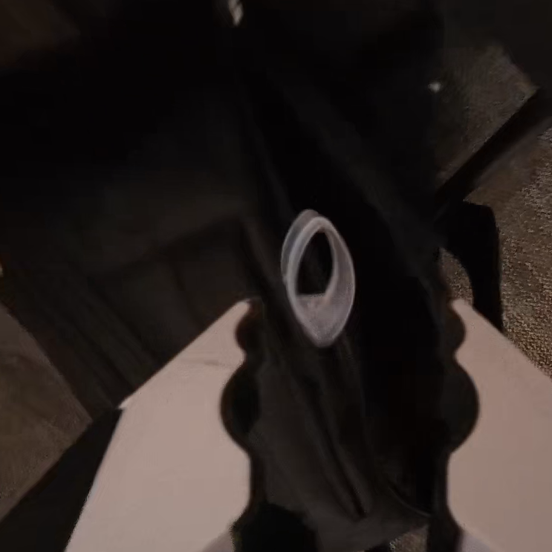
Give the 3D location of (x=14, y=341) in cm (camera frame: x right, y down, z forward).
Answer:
(-37.7, 11.2, 79.2)

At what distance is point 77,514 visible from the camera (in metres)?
0.072

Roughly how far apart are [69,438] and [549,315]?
2.696ft

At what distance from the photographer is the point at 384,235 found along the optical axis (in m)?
0.233

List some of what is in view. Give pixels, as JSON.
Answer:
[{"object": "small clear plastic ring", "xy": [320, 277]}]

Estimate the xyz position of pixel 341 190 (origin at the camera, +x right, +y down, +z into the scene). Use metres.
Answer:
(0.033, -0.036, 0.229)

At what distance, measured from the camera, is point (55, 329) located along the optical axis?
0.255m

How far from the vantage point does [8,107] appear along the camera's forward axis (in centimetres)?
23.4

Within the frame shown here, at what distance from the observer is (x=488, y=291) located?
1.303 ft

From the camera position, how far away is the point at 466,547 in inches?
2.33

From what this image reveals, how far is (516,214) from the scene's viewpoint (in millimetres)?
691

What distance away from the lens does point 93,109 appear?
0.747 ft
